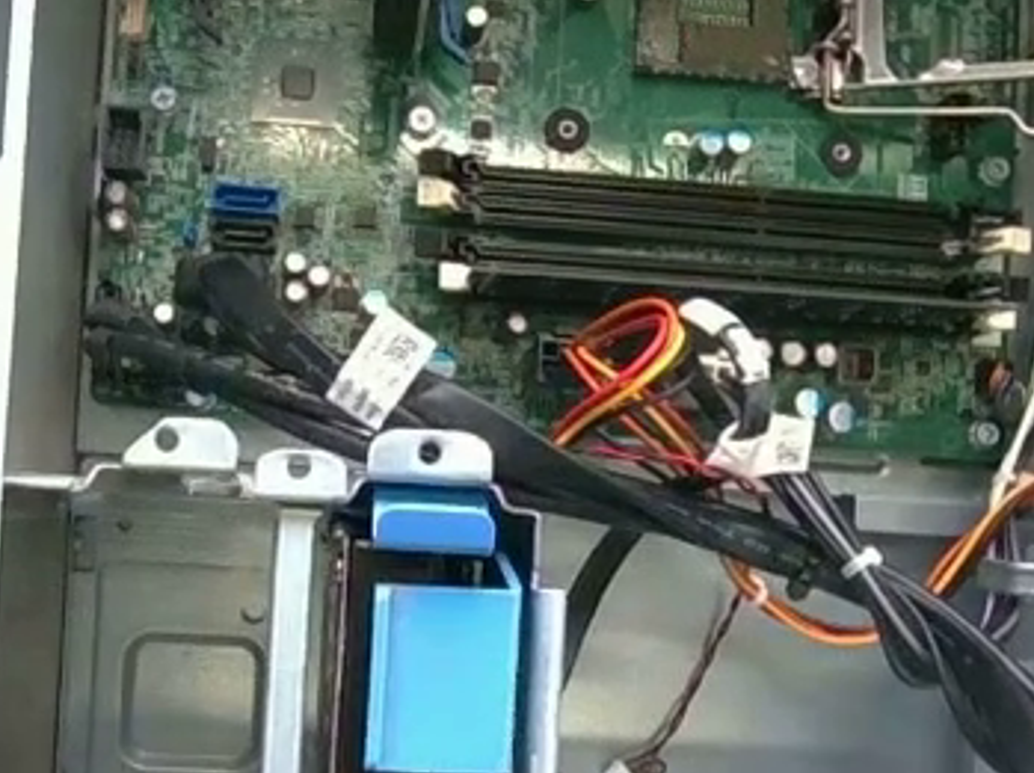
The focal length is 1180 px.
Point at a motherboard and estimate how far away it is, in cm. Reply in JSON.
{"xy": [472, 16], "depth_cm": 30.5}
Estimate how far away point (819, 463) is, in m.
0.320
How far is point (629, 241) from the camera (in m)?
0.300
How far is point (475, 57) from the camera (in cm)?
30.9
